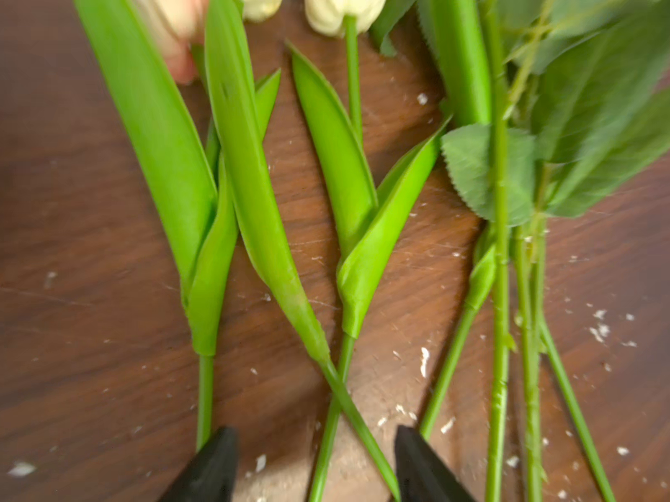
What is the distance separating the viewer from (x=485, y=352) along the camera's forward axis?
147mm

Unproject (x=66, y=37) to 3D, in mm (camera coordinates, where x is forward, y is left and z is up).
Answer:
(103, 100, 74)

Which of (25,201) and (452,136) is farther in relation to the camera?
(452,136)

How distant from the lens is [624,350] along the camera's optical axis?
18.3 centimetres

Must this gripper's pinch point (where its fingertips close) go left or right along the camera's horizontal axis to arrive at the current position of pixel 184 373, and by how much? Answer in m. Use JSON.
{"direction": "left", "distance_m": 0.050}

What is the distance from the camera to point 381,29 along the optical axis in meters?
0.139

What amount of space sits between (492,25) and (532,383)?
14.9 centimetres

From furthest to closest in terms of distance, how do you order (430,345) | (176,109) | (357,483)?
(430,345), (357,483), (176,109)

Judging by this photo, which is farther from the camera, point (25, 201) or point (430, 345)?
point (430, 345)

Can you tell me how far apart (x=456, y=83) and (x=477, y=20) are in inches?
0.82

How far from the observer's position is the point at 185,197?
0.293 ft

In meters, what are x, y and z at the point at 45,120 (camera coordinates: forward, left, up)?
(0.096, 0.105, 0.044)

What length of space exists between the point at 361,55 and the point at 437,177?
67 millimetres

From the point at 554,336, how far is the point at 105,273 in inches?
8.65

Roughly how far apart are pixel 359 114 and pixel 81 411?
15.5 centimetres

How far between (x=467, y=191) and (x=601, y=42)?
6.1 cm

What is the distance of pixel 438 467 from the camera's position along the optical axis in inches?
2.49

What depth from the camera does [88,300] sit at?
3.67 inches

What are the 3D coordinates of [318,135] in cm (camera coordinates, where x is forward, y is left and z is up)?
(12.2, 0.7, 4.5)

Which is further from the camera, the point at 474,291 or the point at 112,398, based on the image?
the point at 474,291

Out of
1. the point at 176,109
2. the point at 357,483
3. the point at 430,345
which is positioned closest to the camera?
the point at 176,109

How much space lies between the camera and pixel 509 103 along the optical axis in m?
0.128

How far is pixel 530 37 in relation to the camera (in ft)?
0.409

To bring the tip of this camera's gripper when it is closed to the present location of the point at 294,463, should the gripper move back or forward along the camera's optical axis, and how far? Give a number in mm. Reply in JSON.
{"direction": "forward", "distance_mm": 18}

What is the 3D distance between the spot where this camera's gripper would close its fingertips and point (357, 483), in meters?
0.048

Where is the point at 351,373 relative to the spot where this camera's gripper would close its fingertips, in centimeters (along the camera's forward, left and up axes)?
(3.1, -1.5, 0.6)

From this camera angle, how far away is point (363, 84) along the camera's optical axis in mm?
143
